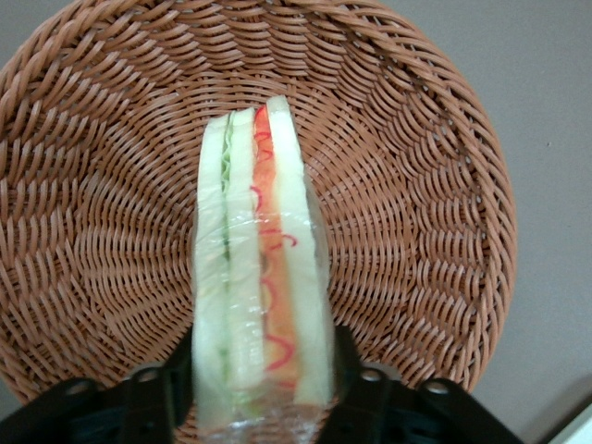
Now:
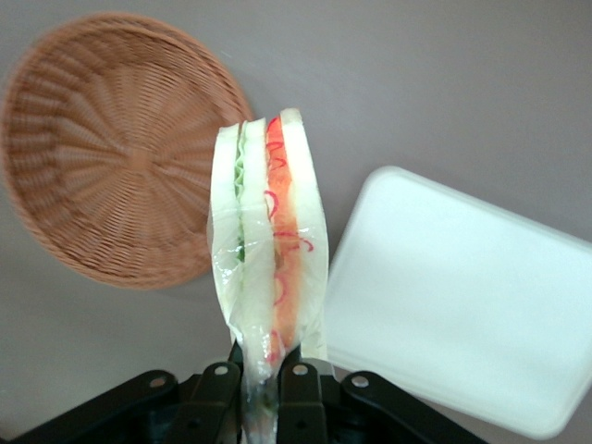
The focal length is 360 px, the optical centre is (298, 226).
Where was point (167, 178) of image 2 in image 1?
hidden
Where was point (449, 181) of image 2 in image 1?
out of view
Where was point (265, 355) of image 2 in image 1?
moved
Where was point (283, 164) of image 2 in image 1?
moved
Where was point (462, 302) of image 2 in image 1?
out of view
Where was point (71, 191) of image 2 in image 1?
[88, 260]
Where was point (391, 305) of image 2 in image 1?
out of view
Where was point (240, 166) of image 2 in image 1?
moved
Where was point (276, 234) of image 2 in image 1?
moved
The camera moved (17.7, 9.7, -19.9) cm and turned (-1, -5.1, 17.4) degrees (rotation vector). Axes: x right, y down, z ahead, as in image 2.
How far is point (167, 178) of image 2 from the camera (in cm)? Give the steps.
In image 1: hidden, so can't triangulate
Depth: about 42.9 cm
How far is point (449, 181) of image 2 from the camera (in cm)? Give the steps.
In image 1: out of view, so can't triangulate
Depth: about 43.5 cm
